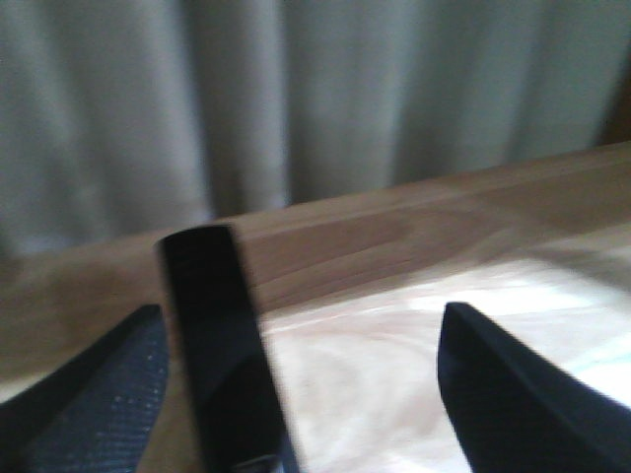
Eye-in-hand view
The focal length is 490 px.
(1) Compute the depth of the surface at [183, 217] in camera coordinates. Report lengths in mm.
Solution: about 417 mm
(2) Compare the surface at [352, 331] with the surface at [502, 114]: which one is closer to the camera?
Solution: the surface at [352, 331]
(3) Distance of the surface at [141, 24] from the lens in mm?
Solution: about 324 mm
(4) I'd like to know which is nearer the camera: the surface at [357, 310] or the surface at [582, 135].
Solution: the surface at [357, 310]
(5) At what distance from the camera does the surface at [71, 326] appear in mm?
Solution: about 283 mm
